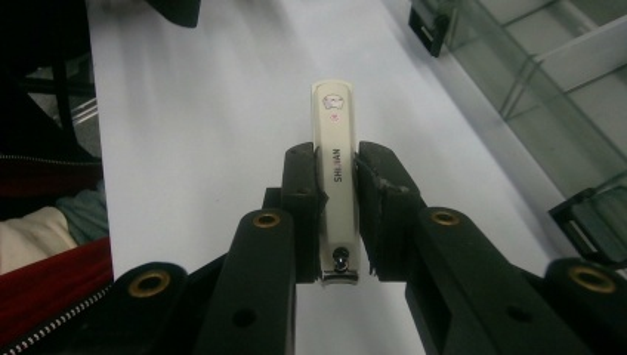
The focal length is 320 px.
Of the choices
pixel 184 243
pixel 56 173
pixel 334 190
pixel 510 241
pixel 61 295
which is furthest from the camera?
pixel 56 173

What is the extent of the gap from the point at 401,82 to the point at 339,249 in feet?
0.36

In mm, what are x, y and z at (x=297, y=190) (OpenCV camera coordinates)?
(-4, 3, 79)

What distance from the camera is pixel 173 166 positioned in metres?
0.19

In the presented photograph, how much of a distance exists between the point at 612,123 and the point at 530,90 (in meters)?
0.05

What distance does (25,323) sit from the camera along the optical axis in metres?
0.17

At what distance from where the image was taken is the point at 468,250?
0.06 meters

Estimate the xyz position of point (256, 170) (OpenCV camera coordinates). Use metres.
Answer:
(-0.030, -0.003, 0.172)

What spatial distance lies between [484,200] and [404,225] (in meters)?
0.08

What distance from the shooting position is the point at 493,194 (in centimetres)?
13.8

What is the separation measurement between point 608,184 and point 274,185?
0.13m

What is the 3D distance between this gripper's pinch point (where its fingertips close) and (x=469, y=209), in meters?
0.07

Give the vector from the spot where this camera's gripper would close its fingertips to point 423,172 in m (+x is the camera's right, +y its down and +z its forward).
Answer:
(0.043, -0.009, 0.037)

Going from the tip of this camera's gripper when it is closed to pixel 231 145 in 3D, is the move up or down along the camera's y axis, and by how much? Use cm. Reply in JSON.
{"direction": "up", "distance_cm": 2.4}

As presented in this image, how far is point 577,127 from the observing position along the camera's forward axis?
104 mm

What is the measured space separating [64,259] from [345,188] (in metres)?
0.21

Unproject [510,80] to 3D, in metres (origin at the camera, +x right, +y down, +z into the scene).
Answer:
(0.079, -0.038, 0.127)

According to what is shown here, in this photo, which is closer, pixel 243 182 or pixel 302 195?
pixel 302 195

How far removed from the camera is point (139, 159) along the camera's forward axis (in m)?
0.20

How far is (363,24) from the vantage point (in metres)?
0.19

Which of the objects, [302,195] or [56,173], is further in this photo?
[56,173]

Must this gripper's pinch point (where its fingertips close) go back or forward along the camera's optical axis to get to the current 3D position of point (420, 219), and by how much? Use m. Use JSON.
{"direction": "back", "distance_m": 0.040}

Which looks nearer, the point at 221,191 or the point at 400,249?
the point at 400,249

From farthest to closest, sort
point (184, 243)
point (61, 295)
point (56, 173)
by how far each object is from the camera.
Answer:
point (56, 173), point (61, 295), point (184, 243)

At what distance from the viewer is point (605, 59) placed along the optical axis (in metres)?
0.13

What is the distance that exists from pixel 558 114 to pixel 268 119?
0.433 feet

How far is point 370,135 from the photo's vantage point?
163 millimetres
